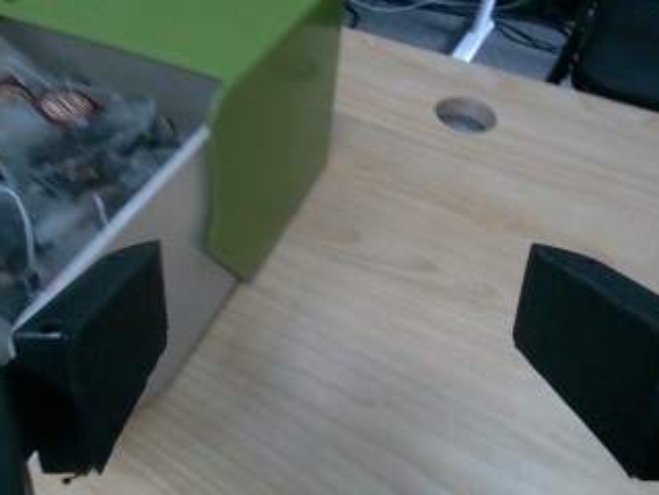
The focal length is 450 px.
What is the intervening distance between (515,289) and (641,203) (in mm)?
133

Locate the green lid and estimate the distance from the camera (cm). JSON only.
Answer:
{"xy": [252, 93], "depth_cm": 17.3}

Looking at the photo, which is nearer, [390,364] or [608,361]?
[608,361]

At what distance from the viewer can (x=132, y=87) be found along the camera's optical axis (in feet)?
0.673

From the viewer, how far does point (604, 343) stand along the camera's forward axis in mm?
75

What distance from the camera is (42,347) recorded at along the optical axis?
2.26 inches

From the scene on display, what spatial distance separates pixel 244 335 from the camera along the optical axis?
0.236 m

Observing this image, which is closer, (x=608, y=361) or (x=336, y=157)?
(x=608, y=361)

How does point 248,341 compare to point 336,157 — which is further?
point 336,157

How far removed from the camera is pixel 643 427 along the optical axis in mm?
69

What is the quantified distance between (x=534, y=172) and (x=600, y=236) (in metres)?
0.065

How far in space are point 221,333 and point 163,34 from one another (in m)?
0.146

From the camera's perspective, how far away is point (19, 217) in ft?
0.502

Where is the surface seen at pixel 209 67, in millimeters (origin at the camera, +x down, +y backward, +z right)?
(-67, -163, -45)

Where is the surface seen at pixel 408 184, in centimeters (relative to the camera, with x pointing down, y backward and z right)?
(-4.4, -32.0, 5.5)

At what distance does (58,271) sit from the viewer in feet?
0.493

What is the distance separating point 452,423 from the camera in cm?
21.8

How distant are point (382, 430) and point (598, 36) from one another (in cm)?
91.0
